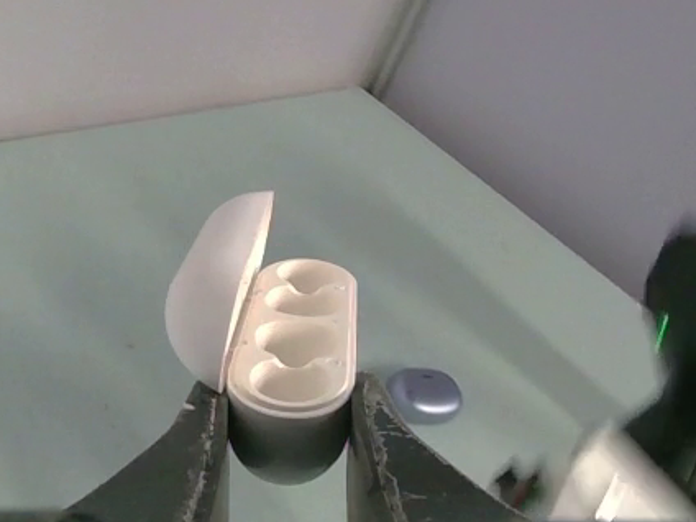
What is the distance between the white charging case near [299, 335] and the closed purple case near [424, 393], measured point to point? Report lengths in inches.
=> Roughly 16.9 inches.
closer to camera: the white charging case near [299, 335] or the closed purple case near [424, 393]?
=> The white charging case.
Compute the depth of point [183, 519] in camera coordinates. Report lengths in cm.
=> Somewhere near 7.4 centimetres.
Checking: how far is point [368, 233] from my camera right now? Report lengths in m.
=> Maybe 0.737 metres.
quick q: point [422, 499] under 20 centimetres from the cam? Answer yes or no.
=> yes
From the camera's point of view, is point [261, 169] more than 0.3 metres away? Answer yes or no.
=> yes
